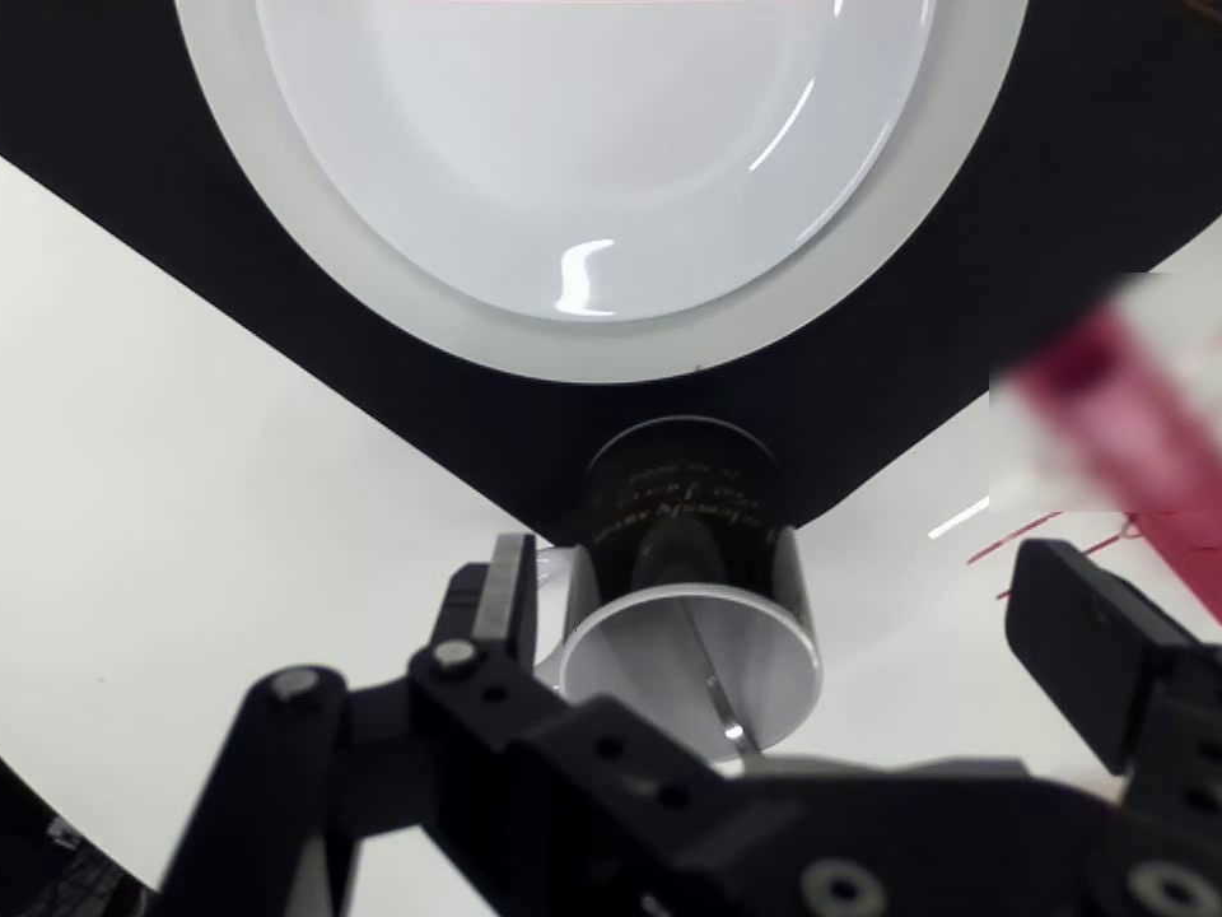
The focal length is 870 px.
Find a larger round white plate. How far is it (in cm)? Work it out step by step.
Location: (597, 150)
Opposite edges: (318, 160), (872, 160)
Apparent span = 872 - 318 = 554 px
Actual span ≈ 17.8 cm
Depth = focal length × actual span / apparent span = 870 × 17.8 / 554 = 28.0 cm
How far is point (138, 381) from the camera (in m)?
0.354
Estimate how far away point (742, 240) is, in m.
0.295
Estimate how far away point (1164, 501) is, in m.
0.350
